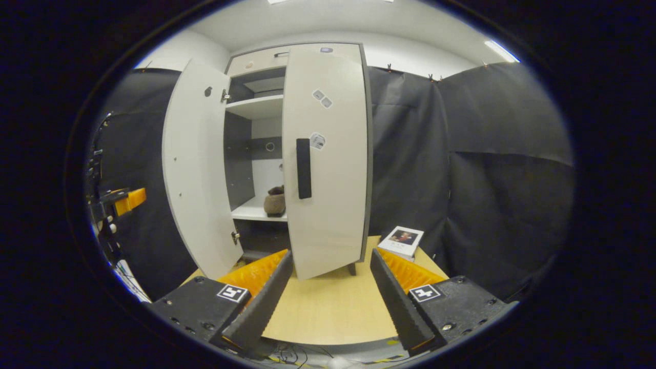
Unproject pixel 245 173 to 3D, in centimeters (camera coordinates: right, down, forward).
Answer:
(-37.8, -7.7, 67.7)

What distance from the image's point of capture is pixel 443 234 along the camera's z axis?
1097 millimetres

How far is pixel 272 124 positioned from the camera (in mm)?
707

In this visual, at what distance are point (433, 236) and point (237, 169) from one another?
4.797ft

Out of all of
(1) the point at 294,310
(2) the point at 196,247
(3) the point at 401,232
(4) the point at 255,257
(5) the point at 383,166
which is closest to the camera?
(2) the point at 196,247

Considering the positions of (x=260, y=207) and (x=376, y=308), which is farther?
(x=260, y=207)

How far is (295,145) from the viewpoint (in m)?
0.368

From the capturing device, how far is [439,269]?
548mm

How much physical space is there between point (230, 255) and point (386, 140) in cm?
111.9

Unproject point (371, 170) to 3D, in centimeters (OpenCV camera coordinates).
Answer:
(13.2, -6.0, 48.7)

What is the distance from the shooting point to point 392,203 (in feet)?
3.580

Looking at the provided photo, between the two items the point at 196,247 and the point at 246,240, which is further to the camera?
the point at 246,240

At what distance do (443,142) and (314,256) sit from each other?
1197 millimetres

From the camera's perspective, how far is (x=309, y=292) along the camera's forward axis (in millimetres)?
498

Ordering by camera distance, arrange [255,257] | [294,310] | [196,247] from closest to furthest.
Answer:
[196,247]
[294,310]
[255,257]

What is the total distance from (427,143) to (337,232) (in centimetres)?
98.8

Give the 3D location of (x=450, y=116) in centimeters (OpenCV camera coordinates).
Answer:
(90.3, -60.5, 84.9)

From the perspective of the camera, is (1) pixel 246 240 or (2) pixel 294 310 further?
(1) pixel 246 240

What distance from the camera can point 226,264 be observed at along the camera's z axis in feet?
1.404

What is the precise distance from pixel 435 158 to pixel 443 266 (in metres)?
1.053

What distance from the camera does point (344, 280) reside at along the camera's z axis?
0.568 meters

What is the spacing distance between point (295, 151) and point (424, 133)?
104.0 cm

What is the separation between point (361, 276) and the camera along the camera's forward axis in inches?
23.16
